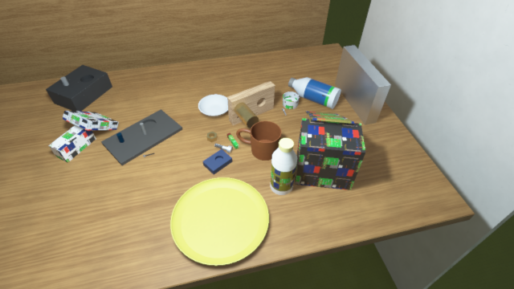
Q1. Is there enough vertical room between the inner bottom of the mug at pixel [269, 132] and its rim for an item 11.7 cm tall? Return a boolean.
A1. False

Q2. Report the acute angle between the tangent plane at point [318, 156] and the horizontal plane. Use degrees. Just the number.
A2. 90

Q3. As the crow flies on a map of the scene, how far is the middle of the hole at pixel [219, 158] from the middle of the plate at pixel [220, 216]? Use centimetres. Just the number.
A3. 16.8

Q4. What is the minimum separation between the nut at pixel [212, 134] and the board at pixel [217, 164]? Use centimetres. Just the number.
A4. 4.7

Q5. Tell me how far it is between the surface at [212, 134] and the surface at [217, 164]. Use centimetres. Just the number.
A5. 11.4

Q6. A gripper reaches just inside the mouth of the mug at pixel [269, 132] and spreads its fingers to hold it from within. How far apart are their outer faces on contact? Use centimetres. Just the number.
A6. 7.5

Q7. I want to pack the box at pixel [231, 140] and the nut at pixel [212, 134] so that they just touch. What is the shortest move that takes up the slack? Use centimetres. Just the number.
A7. 2.8

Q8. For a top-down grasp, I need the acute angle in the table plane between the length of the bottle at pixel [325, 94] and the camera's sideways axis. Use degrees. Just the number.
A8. 32

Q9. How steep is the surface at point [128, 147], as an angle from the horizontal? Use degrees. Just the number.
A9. 0

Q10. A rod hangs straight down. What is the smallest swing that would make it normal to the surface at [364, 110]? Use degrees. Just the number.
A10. 90

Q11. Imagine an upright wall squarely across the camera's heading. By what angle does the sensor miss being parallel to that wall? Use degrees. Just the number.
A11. 47

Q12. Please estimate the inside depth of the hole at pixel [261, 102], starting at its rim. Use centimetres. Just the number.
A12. 1.0

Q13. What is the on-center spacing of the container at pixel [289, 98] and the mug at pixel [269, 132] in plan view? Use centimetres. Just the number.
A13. 20.7

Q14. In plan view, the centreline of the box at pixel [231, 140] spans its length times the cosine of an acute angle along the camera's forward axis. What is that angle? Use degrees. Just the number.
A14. 30

